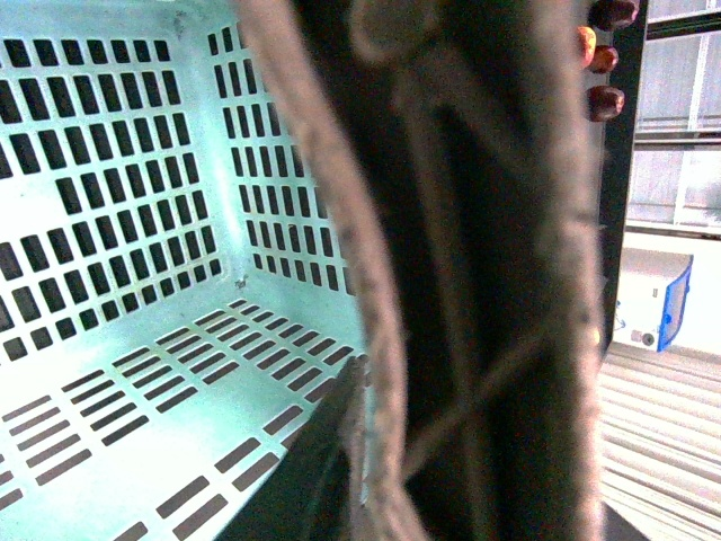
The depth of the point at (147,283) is 12.2 inches.
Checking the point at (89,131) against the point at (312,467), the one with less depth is the point at (312,467).
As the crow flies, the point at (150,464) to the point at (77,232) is 5.8 inches.
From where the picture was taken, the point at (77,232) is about 10.7 inches away.
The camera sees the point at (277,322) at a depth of 13.1 inches.
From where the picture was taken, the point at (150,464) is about 8.7 inches away.
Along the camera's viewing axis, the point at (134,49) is 10.8 inches out.
